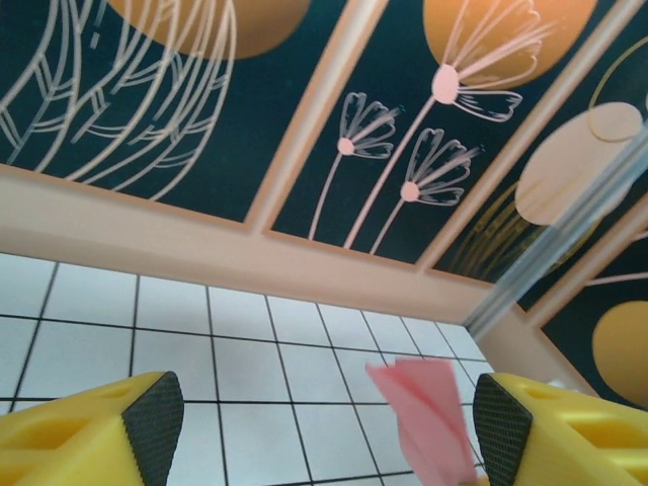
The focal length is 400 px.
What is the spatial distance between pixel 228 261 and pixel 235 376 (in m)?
0.185

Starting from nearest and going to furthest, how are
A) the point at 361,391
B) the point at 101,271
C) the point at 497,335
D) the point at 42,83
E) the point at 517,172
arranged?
the point at 42,83 → the point at 101,271 → the point at 361,391 → the point at 517,172 → the point at 497,335

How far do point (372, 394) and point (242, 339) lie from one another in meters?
0.214

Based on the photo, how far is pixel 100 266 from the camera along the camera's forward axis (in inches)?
21.79

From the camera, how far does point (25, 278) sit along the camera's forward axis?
18.91 inches

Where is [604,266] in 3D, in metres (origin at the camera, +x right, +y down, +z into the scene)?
(0.541, 0.041, 0.758)

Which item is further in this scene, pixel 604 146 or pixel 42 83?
pixel 604 146

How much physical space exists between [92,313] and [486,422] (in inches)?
20.20

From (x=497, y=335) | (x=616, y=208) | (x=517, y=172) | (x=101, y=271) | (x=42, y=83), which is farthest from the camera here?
(x=497, y=335)

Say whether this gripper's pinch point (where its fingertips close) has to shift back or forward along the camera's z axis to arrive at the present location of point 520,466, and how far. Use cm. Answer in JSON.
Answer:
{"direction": "back", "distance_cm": 2.0}

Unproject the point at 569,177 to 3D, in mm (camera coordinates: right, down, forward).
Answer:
(466, -127, 748)

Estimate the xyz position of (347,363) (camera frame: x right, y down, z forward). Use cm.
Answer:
(4.1, 18.8, 63.4)

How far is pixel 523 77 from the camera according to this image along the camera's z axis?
22.84 inches

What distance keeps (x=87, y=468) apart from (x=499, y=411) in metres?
0.075

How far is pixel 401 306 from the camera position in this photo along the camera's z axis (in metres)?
0.827

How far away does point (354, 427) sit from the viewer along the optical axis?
0.543 metres

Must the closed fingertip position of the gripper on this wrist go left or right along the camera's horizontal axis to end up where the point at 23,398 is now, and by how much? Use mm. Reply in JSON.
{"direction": "left", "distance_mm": 288}

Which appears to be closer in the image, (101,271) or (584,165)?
(101,271)

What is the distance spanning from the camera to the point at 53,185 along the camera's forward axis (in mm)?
480

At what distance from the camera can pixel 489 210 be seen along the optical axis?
738mm

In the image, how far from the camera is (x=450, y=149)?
624 mm

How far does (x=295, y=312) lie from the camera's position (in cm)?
67.4

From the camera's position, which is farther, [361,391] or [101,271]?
[361,391]

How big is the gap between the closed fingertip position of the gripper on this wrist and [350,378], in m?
0.548

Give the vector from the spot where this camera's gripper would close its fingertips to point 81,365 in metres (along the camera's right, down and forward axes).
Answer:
(-0.264, 0.096, 0.339)

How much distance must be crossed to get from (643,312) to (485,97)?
47.8 cm

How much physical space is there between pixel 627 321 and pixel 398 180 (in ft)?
1.625
